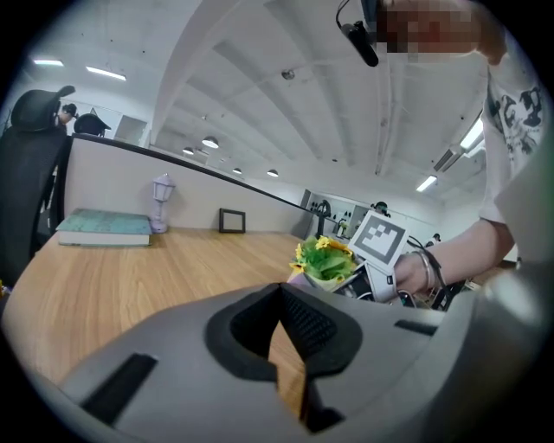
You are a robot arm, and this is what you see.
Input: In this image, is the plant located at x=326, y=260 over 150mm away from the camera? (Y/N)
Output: Y
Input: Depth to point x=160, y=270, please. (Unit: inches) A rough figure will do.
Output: It's 8in away.
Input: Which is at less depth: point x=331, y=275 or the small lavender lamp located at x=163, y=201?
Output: point x=331, y=275
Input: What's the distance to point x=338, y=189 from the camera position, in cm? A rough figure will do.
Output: It's roughly 534cm from the lens.
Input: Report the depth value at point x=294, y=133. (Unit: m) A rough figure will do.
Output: Depth: 4.00m.
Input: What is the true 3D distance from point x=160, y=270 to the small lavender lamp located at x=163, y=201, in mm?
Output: Straight line: 243mm.
